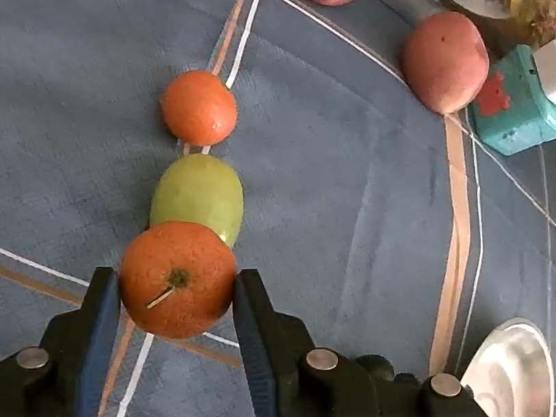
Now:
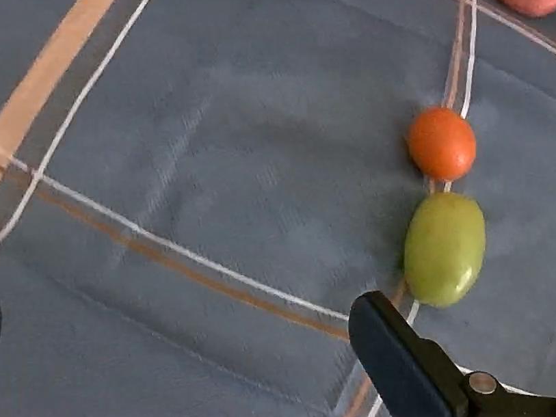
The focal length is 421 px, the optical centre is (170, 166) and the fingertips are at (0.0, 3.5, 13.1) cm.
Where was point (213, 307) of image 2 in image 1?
out of view
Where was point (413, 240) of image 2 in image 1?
[159, 203]
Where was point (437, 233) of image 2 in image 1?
[185, 195]
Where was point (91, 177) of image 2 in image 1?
out of view
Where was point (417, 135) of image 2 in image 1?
[172, 98]
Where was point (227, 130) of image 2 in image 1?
out of view
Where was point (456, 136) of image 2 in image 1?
[215, 101]
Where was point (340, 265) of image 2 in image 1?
[80, 229]
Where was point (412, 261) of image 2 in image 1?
[157, 224]
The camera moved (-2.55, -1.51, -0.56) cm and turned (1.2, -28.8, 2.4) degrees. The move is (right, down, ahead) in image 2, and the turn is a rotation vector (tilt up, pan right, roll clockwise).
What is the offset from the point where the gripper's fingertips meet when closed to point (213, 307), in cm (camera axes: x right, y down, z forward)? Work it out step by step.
Match in image 1: out of view, so can't triangulate
Estimated depth: about 18.2 cm
Right of the camera: about 2.0 cm
Down from the camera: about 6.4 cm
Offset = (right, down, depth) - fingertips = (2.0, 6.4, 18.2) - (0.0, 3.5, 13.1) = (2.0, 2.9, 5.1) cm
Would closing now pinch that exact spot? no
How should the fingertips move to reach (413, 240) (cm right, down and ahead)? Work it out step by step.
Match in image 1: (159, 203)
Lens distortion: too large to triangulate
Estimated depth: about 15.8 cm
Right of the camera: about 10.5 cm
Down from the camera: about 3.2 cm
Offset = (right, down, depth) - fingertips = (10.5, 3.2, 15.8) - (0.0, 3.5, 13.1) = (10.5, -0.3, 2.7) cm
Would closing now pinch that exact spot? no
